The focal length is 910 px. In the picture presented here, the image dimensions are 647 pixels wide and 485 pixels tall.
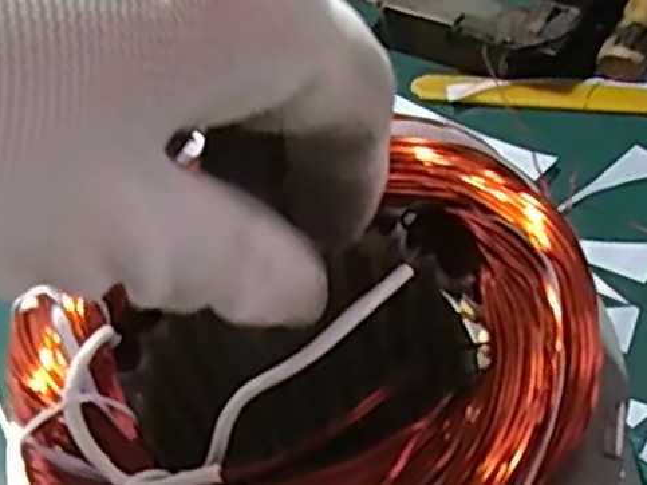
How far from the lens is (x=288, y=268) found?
0.175 m

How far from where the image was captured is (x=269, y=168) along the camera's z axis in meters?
0.196

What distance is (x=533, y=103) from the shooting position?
1.605ft

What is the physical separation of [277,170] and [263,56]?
0.066 meters

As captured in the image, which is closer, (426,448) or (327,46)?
(327,46)

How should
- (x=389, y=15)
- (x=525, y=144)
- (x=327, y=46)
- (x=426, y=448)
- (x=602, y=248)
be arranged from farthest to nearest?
(x=389, y=15) → (x=525, y=144) → (x=602, y=248) → (x=426, y=448) → (x=327, y=46)

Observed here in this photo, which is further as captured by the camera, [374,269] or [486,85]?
[486,85]

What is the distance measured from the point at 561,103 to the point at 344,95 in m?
0.363

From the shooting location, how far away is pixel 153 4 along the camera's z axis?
11.7 cm

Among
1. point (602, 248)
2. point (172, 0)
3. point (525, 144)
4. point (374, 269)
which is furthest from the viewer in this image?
point (525, 144)

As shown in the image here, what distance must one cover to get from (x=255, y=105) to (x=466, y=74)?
0.394m

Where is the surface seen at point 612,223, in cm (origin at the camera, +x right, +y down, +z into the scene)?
(13.7, -0.9, 42.7)

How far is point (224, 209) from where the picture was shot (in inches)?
6.31

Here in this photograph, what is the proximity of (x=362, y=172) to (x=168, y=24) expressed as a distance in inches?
2.71

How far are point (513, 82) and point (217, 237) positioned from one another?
37.1 centimetres

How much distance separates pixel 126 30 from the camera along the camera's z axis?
0.383 feet

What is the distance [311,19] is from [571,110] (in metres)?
0.375

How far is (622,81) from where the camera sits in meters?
0.489

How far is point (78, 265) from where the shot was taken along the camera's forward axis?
0.450 feet

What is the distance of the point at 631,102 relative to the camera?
480mm

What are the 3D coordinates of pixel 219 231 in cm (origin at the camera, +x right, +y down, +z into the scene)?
(-1.8, -0.2, 15.7)

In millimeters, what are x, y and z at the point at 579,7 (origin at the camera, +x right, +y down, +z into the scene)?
(139, -127, 490)

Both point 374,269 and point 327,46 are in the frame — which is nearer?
point 327,46
